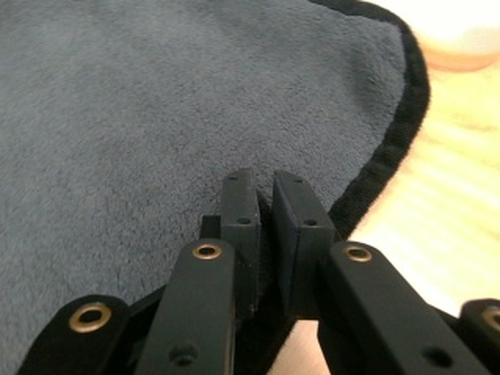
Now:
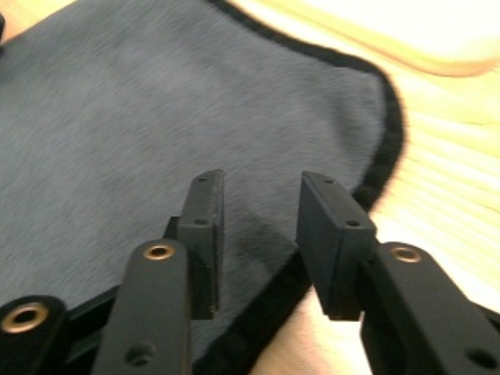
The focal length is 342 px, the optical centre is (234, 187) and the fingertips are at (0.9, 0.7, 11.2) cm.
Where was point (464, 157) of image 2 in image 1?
[460, 168]
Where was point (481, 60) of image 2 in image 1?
[485, 54]
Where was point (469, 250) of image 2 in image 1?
[459, 279]
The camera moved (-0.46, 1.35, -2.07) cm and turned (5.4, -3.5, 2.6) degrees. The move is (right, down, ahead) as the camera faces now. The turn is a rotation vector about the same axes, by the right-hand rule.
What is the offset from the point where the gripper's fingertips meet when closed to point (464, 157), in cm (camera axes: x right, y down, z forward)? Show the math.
In image 1: (460, 168)
Lens distortion: small
Corrected for the turn = (460, 168) rotated by (-5.4, 3.5, -2.6) degrees = (490, 189)
Parallax in y = 189 - 157 = 32 px
Pixels from centre = 189 - 187 = 2 px
Depth = (focal length * move down - pixels from centre * move ahead) / parallax = (342 * 1.35 - 2 * (-2.07)) / 32 = (461.7 - (-4.14)) / 32 = 465.84 / 32 = 14.6 cm
Right of the camera = (x - centre x) * depth / focal length = (464 - 234) * 14.6 / 342 = 9.8 cm
Down from the camera = (y - centre y) * depth / focal length = (157 - 187) * 14.6 / 342 = -1.3 cm
From the fingertips = (right, down, depth) - fingertips = (9.8, -1.3, 14.6) - (0.9, 0.7, 11.2) = (8.9, -2.0, 3.4) cm
If I closed now, would that point be between the fingertips? no
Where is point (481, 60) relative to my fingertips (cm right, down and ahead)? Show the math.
In image 1: (485, 54)
Lens distortion: small
Corrected for the turn = (485, 54) rotated by (-5.4, 3.5, -2.6) degrees = (504, 73)
Parallax in x = 504 - 481 = 23 px
Pixels from centre = 504 - 234 = 270 px
Depth = (focal length * move right - pixels from centre * move ahead) / parallax = (342 * (-0.46) - 270 * (-2.07)) / 23 = (-157.32 - (-558.9)) / 23 = 401.58 / 23 = 17.5 cm
Right of the camera: about 12.8 cm
Down from the camera: about -6.6 cm
From the fingertips = (right, down, depth) - fingertips = (12.8, -6.6, 17.5) - (0.9, 0.7, 11.2) = (11.9, -7.3, 6.3) cm
If I closed now, would that point be between the fingertips? no
